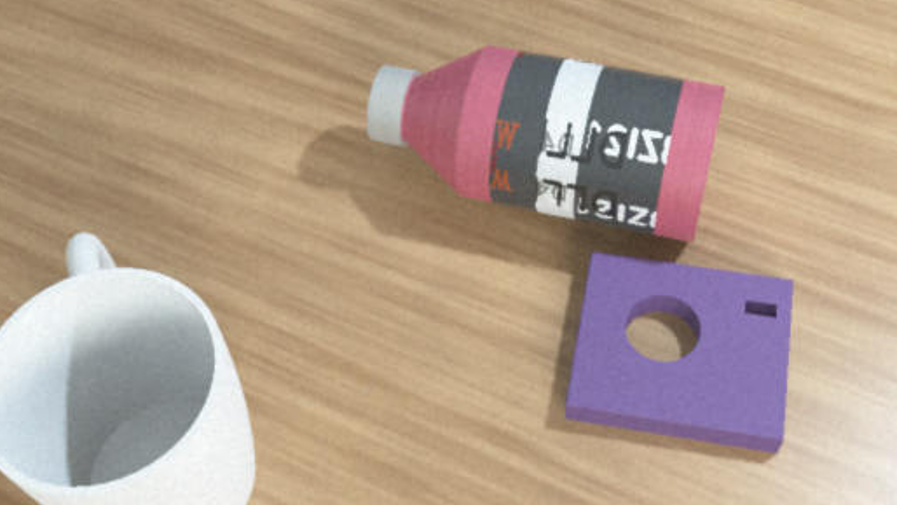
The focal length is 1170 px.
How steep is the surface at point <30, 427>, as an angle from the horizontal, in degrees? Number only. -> 86
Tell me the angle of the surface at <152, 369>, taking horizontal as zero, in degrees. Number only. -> 83
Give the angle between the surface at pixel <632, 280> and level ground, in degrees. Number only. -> 0
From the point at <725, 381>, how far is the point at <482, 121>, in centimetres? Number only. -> 13
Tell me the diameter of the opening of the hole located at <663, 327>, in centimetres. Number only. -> 3
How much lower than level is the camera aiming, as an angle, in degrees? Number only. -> 58
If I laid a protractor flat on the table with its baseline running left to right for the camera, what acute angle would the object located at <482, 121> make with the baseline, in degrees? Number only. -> 16
